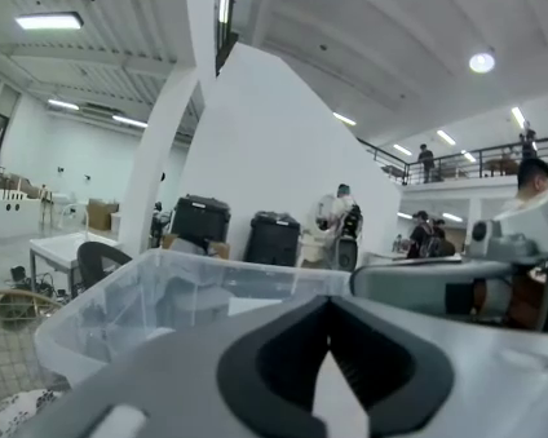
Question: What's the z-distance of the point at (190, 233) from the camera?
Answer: About 201.2 centimetres

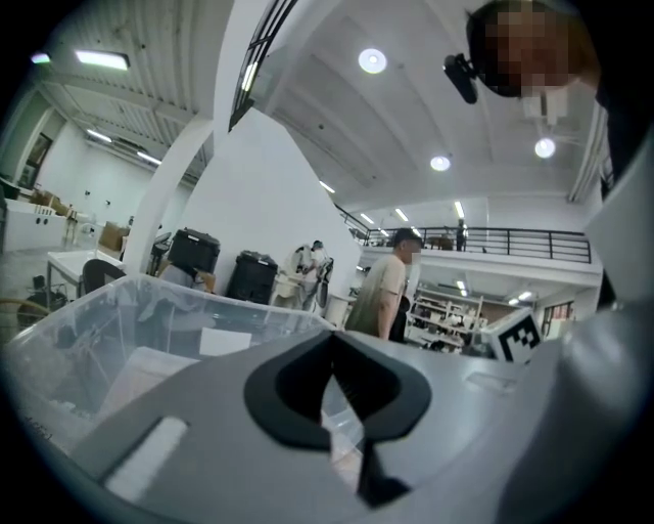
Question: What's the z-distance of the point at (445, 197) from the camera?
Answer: About 503.9 centimetres

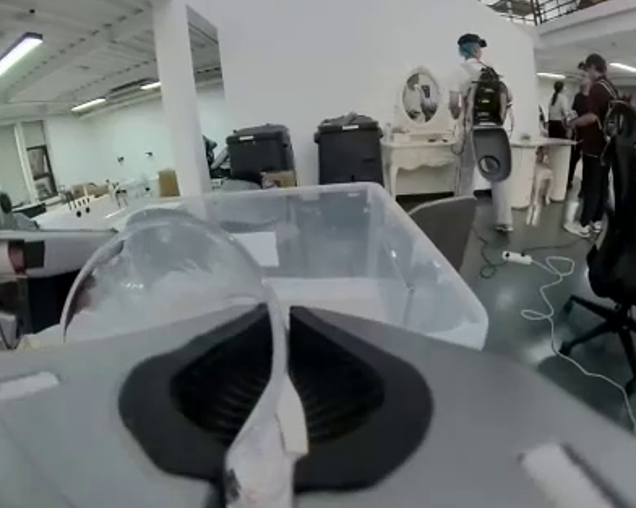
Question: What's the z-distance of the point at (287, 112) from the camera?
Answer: About 235.7 centimetres

